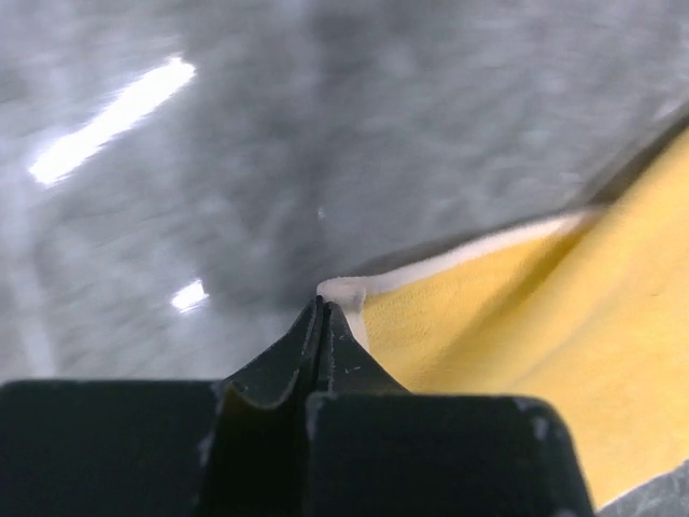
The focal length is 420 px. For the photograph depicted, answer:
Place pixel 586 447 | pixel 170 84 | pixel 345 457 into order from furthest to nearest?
pixel 586 447 → pixel 170 84 → pixel 345 457

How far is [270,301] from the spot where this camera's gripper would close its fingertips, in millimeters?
20

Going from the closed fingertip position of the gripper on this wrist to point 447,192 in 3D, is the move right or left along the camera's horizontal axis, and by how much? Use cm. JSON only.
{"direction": "right", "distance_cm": 4.2}

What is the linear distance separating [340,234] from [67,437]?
117 mm

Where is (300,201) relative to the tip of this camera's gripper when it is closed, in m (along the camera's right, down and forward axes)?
(-0.008, -0.037, -0.013)

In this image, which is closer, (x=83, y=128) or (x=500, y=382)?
(x=83, y=128)

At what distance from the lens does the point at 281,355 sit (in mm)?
95

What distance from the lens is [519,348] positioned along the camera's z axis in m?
0.178

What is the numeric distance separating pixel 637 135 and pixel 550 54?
5.0 cm

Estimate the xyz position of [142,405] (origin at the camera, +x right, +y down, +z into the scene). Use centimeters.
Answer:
(-1.6, 1.1, 3.3)

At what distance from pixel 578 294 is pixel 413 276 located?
7.1cm

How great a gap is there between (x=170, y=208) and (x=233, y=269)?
28 millimetres

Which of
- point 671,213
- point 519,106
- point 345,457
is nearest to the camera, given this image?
point 345,457

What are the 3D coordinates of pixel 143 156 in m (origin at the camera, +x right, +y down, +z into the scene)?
(-0.057, -0.030, 0.120)

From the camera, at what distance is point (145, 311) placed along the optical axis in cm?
14.2

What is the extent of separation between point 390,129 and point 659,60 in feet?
0.317

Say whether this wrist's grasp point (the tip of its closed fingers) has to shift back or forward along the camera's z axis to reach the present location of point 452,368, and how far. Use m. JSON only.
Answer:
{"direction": "forward", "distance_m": 0.029}

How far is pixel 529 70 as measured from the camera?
133mm

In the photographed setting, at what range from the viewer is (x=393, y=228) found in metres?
0.148

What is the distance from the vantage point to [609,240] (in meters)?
0.163

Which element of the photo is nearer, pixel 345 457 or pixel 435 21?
pixel 345 457

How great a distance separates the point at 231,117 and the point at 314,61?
0.094ft

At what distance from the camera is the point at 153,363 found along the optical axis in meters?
0.151

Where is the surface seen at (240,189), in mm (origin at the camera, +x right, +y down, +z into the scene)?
(-32, -22, 131)

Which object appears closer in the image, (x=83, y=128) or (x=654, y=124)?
(x=83, y=128)

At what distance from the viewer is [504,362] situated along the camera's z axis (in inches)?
7.09

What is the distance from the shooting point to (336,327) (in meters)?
0.115
